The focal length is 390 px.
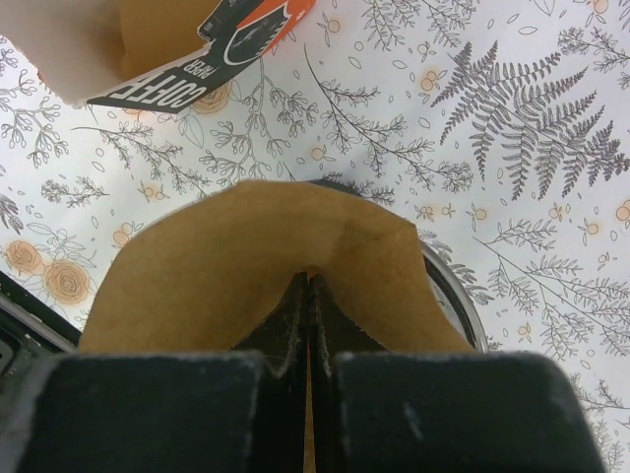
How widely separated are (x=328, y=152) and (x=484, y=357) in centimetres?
26.9

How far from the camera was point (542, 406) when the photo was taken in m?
0.031

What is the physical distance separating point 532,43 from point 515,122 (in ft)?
0.176

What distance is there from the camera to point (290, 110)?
0.286 m

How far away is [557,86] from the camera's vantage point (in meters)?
0.275

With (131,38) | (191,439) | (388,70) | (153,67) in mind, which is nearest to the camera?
(191,439)

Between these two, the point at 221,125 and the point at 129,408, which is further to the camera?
the point at 221,125

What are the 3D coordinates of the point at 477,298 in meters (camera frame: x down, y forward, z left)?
(0.049, 0.314, -0.134)

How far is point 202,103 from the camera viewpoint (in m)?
0.287

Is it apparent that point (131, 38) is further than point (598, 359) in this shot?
No

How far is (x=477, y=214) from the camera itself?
298 millimetres

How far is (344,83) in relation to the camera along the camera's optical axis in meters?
0.280

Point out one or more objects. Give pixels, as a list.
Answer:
- brown paper coffee filter (267, 256)
- glass dripper (455, 288)

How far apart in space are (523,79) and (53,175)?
1.195 feet

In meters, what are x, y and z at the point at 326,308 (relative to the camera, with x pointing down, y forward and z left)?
(0.019, 0.106, -0.004)

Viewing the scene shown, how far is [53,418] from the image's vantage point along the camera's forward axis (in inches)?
1.21

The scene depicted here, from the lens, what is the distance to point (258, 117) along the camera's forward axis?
0.288 metres

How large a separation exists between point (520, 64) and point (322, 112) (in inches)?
5.70
